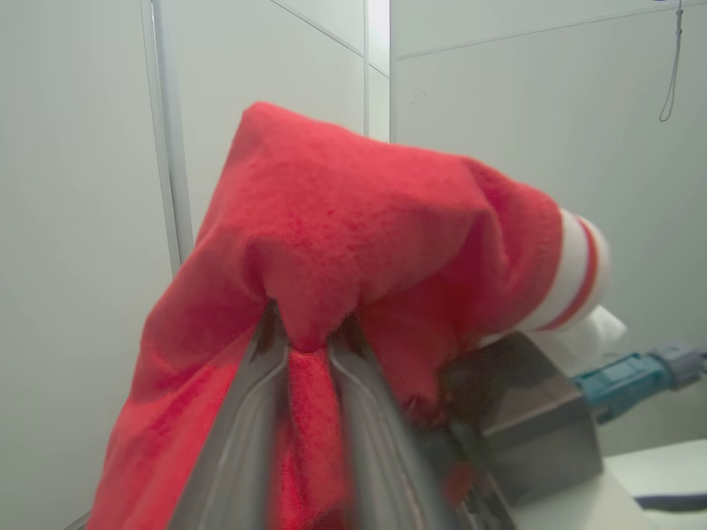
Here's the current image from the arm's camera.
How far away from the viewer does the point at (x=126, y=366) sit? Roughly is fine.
69 centimeters
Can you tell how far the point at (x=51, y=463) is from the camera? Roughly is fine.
57 centimeters
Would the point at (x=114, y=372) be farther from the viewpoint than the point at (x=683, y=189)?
no
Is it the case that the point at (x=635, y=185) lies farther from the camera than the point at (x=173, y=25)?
yes
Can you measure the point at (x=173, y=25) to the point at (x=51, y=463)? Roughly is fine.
87 centimeters
